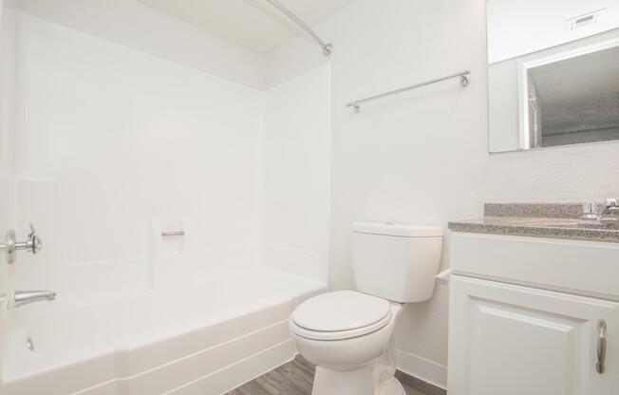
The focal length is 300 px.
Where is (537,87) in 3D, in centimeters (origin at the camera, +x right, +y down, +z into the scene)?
(97, -47, 125)

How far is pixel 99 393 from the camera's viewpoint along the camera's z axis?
1104 mm

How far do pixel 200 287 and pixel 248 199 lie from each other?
773mm

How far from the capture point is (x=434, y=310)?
152 centimetres

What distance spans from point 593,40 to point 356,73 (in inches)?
44.0

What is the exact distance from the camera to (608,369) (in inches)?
29.0

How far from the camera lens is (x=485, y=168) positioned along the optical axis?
1.37m

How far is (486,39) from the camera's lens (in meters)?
1.37

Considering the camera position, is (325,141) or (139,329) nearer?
(139,329)

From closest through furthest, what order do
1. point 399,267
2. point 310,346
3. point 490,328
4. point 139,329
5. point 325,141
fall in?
point 490,328 < point 310,346 < point 399,267 < point 139,329 < point 325,141

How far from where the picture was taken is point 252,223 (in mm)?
2480

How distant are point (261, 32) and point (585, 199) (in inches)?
86.0

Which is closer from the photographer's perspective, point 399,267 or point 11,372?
point 11,372

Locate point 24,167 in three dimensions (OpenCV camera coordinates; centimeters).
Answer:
(-144, -15, 149)

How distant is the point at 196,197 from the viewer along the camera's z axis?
214 cm

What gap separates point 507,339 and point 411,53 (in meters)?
1.44

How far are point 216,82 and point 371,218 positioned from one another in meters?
1.56

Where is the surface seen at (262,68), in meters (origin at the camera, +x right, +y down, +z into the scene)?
(-0.41, -1.12, 2.57)

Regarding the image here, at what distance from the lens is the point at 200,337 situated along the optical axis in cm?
136

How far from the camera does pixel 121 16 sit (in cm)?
180

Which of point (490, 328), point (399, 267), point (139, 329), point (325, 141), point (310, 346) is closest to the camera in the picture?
point (490, 328)

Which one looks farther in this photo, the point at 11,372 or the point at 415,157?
the point at 415,157

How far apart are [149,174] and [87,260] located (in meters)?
0.60
